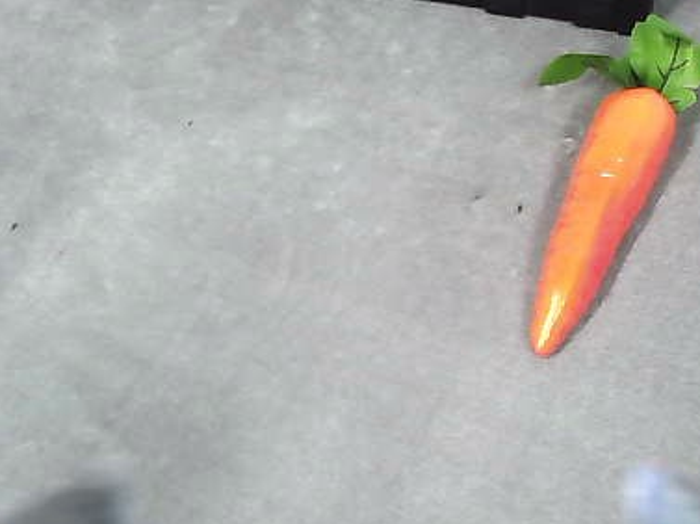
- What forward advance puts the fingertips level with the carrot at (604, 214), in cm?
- Approximately 26.4 centimeters.
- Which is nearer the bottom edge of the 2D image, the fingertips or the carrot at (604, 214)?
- The fingertips are nearer the bottom of the 2D image than the carrot at (604, 214).
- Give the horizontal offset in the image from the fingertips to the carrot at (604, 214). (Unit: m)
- Roughly 0.102 meters to the right for the carrot at (604, 214).
